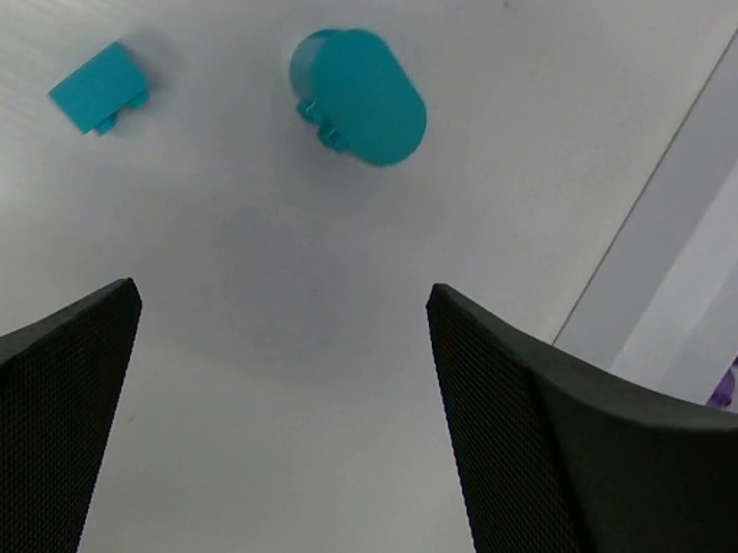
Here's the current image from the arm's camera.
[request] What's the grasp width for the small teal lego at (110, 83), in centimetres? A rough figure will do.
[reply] It's about 2 cm across.
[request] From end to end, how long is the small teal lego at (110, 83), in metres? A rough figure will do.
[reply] 0.03 m, roughly.
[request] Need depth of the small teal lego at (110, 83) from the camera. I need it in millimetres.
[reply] It's roughly 205 mm from the lens.
